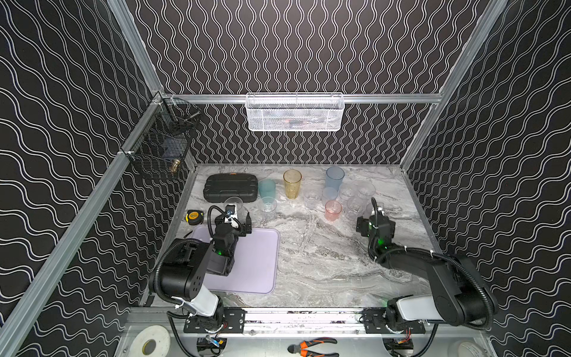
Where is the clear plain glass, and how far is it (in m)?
(312, 195), 1.075 m
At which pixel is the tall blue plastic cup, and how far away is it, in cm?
(335, 175), 98.3 cm
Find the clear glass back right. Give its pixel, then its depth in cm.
(366, 189), 107.0 cm
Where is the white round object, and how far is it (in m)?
(465, 348), 0.712 m
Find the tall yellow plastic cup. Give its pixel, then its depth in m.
(292, 181), 0.975 m
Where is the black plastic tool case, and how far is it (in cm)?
(243, 188), 102.5 cm
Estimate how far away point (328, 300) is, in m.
0.803
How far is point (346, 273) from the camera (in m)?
0.864
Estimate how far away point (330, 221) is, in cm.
101.1
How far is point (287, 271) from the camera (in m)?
0.870
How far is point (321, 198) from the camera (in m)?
1.028
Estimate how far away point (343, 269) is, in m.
0.875
